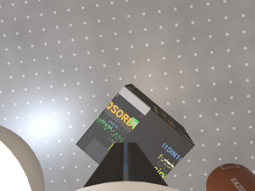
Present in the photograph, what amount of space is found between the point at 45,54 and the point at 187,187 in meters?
0.224

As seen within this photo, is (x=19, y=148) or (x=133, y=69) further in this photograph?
(x=133, y=69)

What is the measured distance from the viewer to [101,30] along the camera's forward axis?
220mm

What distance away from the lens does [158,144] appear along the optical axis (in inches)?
6.40

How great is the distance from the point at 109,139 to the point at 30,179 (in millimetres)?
82

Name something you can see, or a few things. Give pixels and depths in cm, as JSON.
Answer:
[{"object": "box", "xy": [138, 128], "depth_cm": 16.3}]

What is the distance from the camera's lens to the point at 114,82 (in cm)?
22.4

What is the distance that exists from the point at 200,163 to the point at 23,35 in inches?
9.83

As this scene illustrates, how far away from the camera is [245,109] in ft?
0.686

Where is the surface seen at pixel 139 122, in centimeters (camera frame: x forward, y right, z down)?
(16.3, 1.0, 2.2)

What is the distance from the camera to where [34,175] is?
0.185 meters

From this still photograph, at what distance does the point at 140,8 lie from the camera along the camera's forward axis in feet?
0.699

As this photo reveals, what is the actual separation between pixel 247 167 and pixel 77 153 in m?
0.191

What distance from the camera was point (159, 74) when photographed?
0.217m

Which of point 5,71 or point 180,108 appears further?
point 5,71

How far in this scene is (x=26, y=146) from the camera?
199 mm

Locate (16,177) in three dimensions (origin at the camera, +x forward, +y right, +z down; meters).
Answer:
(0.245, -0.137, 0.101)
